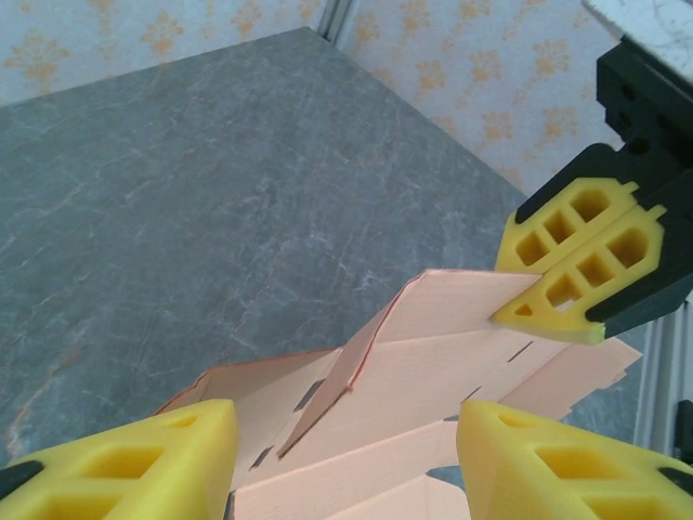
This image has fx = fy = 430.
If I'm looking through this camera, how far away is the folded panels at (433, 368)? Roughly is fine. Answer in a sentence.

The folded panels at (433, 368) are at a depth of 184 mm.

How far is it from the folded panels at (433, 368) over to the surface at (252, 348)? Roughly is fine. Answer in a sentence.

The actual distance between the folded panels at (433, 368) and the surface at (252, 348) is close to 213 mm.

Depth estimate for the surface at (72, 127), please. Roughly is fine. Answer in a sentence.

Measured from the camera, the surface at (72, 127) is 423 mm away.

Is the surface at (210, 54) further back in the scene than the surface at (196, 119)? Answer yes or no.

Yes

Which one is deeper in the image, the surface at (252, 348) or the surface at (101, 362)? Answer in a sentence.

Between the surface at (101, 362) and the surface at (252, 348), the one lying at greater depth is the surface at (252, 348).

